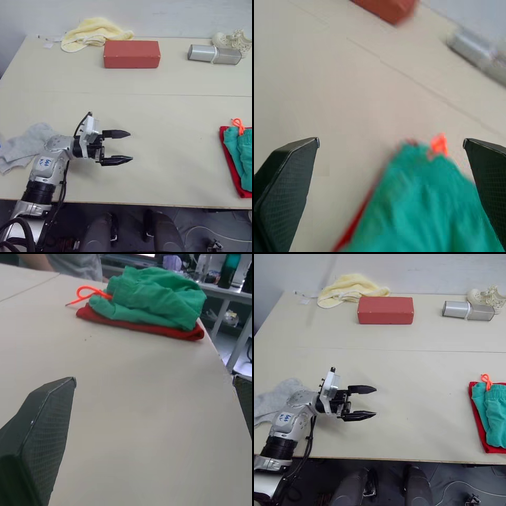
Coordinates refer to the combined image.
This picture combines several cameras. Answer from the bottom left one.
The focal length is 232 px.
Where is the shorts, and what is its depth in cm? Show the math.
Pixel: (158, 297)
Endpoints: (105, 289), (203, 304)
Size in pixels = √((203 − 105)² + (304 − 289)²) = 99 px
True size ≈ 18.2 cm
Distance = focal length × true size / size in pixels = 232 × 18.2 / 99 = 42.7 cm
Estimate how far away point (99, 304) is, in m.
0.392
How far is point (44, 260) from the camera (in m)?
0.831
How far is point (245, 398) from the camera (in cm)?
9.2
